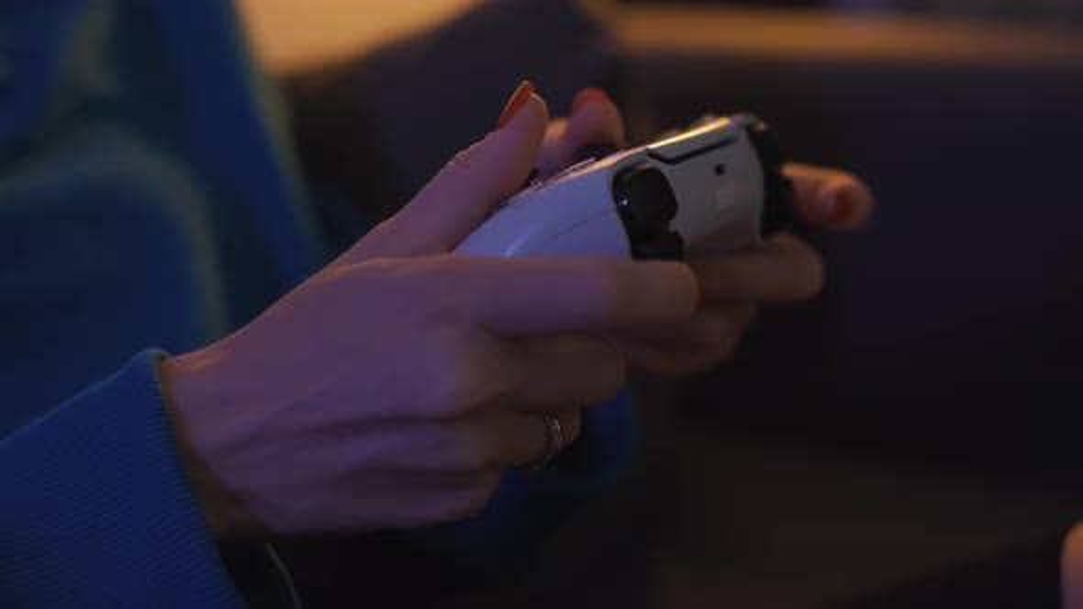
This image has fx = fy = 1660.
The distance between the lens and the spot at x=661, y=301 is 48.1 cm.
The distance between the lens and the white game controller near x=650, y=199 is 51.7 cm.
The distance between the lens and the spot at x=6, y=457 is 50.2 cm.
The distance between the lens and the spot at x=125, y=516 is 49.5 cm.
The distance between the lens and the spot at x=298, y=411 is 47.7 cm.
